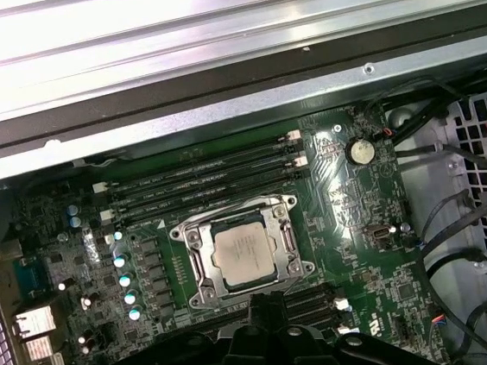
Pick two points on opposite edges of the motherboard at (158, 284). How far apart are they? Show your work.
True size ≈ 30.1 cm
Edge pixels: (15, 317), (411, 226)
Size in the image = √((411 − 15)² + (317 − 226)²) = 406 px
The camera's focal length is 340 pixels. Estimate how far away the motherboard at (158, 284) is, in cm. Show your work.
Distance = focal length × true size / size in the image = 340 × 30.1 / 406 = 25.2 cm
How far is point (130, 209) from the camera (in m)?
0.26
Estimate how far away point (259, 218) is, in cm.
26.7
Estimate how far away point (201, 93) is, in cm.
11.9
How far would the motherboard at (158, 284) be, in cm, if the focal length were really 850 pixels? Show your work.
Distance = focal length × true size / size in the image = 850 × 30.1 / 406 = 63.0 cm
